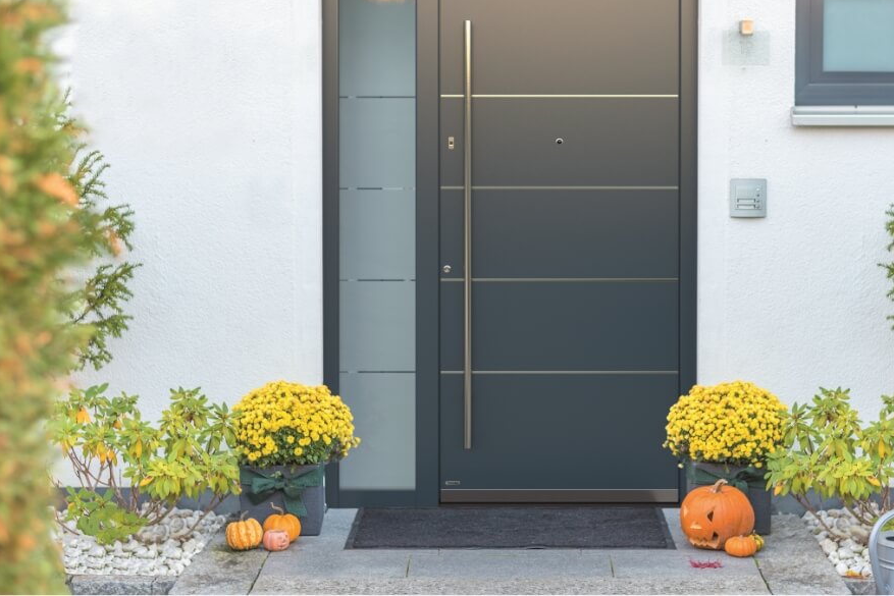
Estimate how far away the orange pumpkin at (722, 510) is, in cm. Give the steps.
Endpoints: (679, 514), (755, 514)
True span ≈ 31.6 cm
Span in pixels = 755 − 679 = 76 px
Focal length ≈ 1300 px
Distance = focal length × true span / span in pixels = 1300 × 31.6 / 76 = 540.5 cm
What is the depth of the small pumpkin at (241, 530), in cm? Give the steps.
Endpoints: (224, 532), (263, 532)
True span ≈ 16.4 cm
Span in pixels = 263 − 224 = 39 px
Distance = focal length × true span / span in pixels = 1300 × 16.4 / 39 = 546.7 cm
